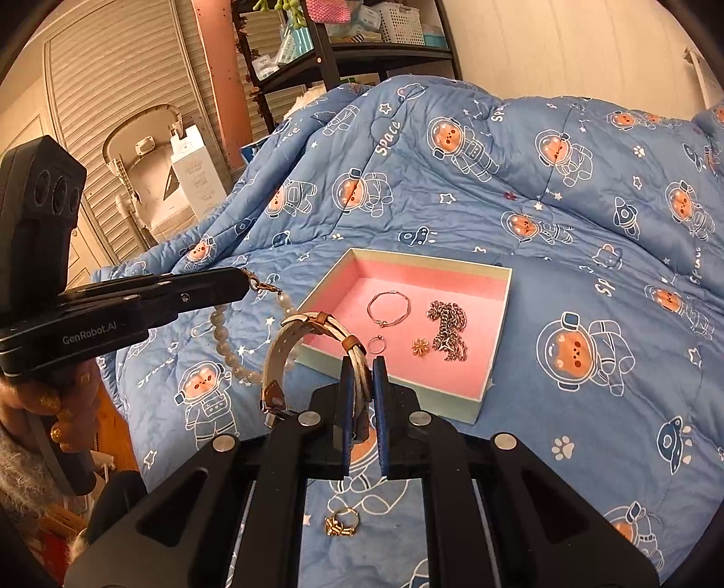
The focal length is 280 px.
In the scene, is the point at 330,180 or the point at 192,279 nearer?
the point at 192,279

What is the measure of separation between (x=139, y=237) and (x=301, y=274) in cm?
130.6

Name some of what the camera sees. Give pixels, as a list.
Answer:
- gold ring (342, 524)
- silver chain (447, 330)
- thin bangle (389, 309)
- small ring (377, 345)

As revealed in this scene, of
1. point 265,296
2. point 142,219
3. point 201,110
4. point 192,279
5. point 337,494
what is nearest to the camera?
point 192,279

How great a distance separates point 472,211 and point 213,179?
0.683m

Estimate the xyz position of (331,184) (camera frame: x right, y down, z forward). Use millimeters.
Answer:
(-52, -189, 464)

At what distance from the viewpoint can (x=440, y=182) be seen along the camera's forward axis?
44.4cm

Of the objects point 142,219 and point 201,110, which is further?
point 201,110

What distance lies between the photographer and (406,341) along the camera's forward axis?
0.928 ft

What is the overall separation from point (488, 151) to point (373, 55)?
0.644 m

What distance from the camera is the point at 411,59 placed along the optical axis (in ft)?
2.864

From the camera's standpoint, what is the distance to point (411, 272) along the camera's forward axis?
1.072 feet

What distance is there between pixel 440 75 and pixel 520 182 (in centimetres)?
111.8

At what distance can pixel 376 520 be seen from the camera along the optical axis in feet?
0.508

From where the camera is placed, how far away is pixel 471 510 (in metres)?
0.044

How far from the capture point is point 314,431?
7.3 cm

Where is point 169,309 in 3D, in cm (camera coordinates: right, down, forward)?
(-8.9, 0.8, 10.7)

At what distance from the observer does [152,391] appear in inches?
11.32
